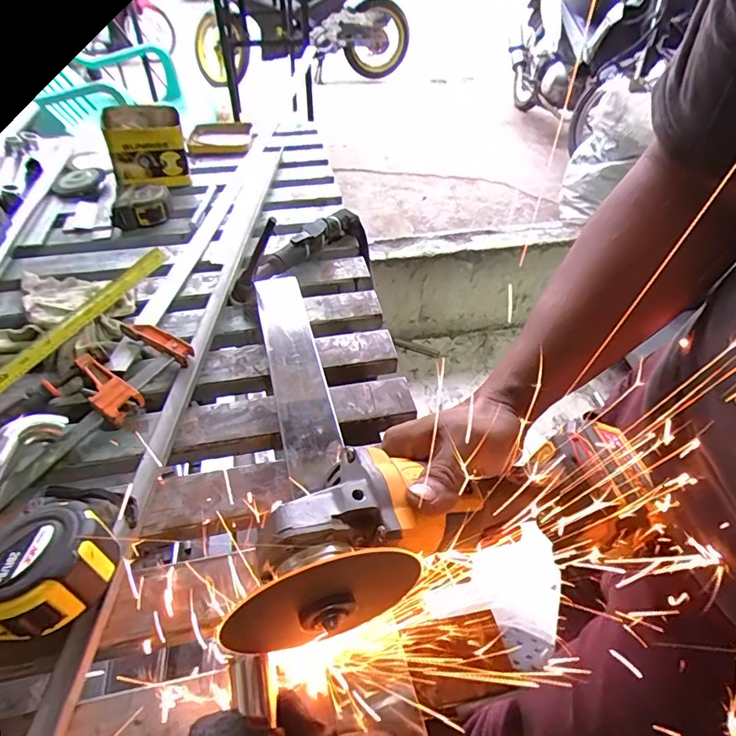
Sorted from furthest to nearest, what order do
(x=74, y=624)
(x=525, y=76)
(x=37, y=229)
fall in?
(x=525, y=76), (x=37, y=229), (x=74, y=624)

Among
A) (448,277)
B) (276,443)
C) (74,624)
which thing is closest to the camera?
(74,624)

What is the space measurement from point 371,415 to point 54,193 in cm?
63.5

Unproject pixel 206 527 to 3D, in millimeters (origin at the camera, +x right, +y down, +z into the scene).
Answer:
(-128, 126, 369)

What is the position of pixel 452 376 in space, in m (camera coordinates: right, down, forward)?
(0.300, 0.031, 1.654)

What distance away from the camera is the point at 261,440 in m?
0.435

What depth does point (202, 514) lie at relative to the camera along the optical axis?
1.219ft

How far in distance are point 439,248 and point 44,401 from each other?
1309 mm

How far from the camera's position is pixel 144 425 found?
17.15 inches

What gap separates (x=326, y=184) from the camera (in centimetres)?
78.2

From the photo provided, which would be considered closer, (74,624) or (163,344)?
(74,624)

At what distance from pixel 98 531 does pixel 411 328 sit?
4.951ft

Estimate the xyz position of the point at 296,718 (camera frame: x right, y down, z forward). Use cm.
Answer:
(-3.8, 18.5, 24.6)

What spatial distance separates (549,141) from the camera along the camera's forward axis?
2.352m

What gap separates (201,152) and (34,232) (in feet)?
1.122

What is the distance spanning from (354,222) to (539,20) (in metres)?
2.393

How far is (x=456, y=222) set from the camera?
1917mm

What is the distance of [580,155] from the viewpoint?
1.670 metres

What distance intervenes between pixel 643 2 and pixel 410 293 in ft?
4.685

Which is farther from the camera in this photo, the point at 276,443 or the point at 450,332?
the point at 450,332

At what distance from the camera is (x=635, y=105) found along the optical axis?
4.950ft

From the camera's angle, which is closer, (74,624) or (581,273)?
(74,624)

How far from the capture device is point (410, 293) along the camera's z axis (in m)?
1.641
